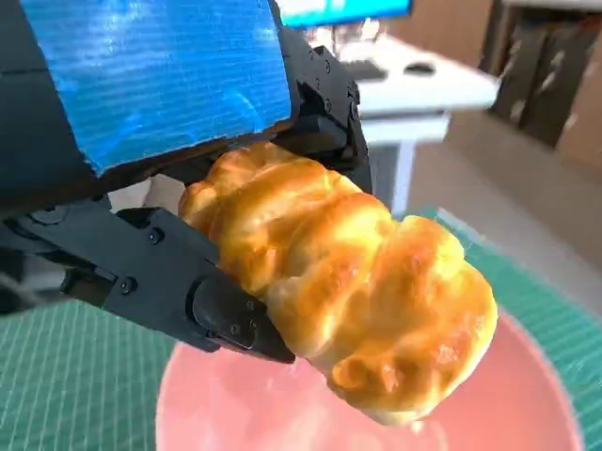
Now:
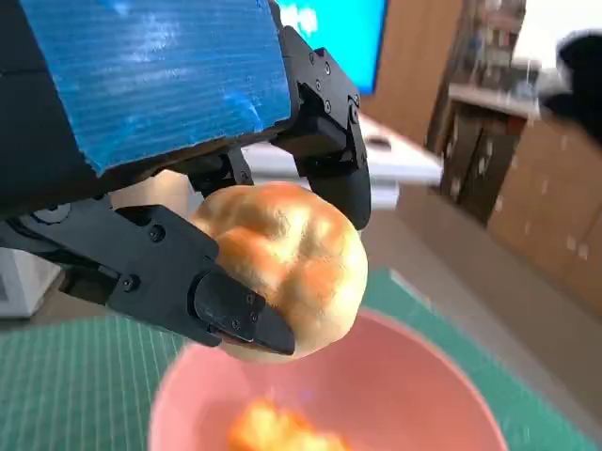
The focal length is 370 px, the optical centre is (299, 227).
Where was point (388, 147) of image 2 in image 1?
[432, 73]
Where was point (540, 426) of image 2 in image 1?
out of view
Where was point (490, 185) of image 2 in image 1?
[559, 101]
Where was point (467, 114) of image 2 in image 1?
[529, 22]
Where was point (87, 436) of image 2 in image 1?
[135, 401]
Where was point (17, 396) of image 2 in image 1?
[73, 365]
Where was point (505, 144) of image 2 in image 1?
[578, 48]
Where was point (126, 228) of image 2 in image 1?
on the gripper
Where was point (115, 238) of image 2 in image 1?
on the gripper
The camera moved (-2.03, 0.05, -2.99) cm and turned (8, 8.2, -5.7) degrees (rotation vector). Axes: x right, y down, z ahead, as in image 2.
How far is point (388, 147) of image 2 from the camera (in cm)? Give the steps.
In image 1: (432, 73)
Lens distortion: small
With the camera's turn undone = (432, 73) rotated by (-8, -8.2, 5.7) degrees = (381, 146)
Shift in x = 381 - 388 = -7 px, too small to triangulate
Depth by eye ≈ 99.5 cm
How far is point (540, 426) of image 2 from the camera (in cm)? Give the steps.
In image 1: out of view, so can't triangulate
Depth by eye ≈ 32.9 cm
